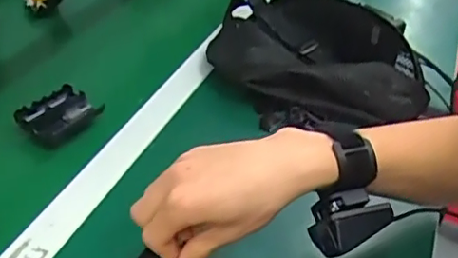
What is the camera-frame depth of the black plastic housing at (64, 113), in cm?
64.6
